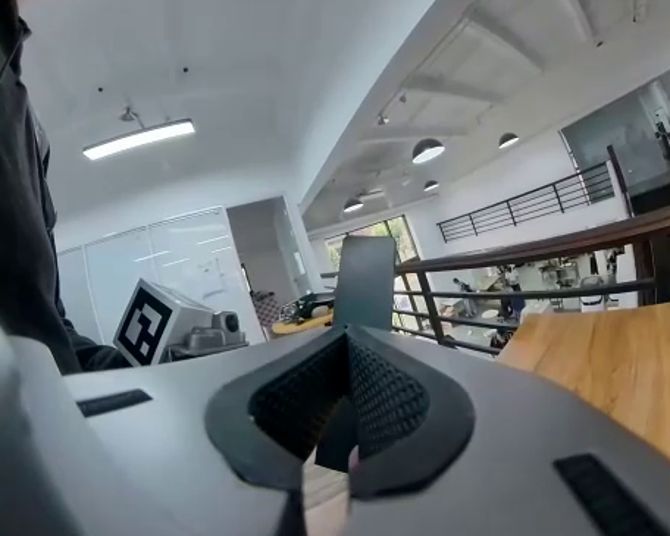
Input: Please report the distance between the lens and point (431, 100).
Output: 3.46m
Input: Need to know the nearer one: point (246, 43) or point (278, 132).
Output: Point (246, 43)
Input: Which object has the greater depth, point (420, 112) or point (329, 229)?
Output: Point (329, 229)
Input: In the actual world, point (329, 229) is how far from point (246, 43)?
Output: 5.17m
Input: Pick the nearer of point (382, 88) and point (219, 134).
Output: Point (382, 88)
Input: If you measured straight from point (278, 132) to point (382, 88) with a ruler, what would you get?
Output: 2.58m
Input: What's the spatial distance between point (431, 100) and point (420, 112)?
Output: 0.39m
